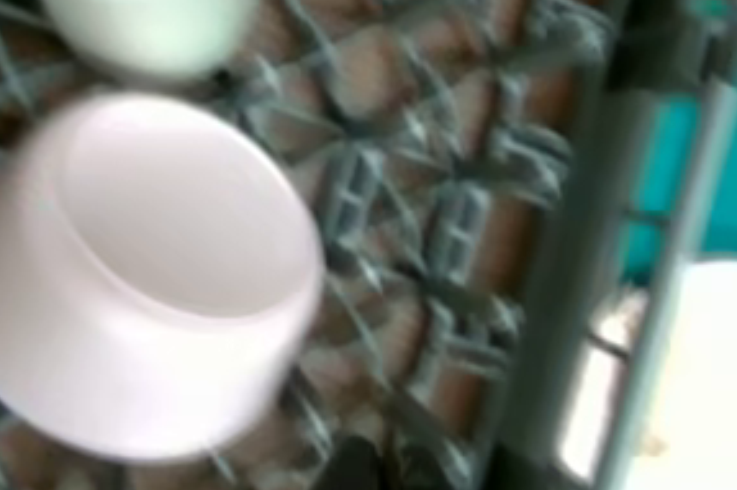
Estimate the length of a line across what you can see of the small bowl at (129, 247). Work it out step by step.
True size ≈ 11.0 cm
Edges: (11, 409), (265, 155)
Size in pixels = √((265 − 11)² + (409 − 155)²) = 359 px
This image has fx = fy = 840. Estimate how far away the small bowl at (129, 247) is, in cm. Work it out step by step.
Distance from the camera = focal length × true size ÷ size in pixels = 840 × 11.0 ÷ 359 = 25.7 cm
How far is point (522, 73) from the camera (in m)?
0.362
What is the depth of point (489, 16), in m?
0.371
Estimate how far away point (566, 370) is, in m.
0.334
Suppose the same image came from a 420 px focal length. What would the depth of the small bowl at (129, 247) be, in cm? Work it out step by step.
Distance from the camera = focal length × true size ÷ size in pixels = 420 × 11.0 ÷ 359 = 12.9 cm
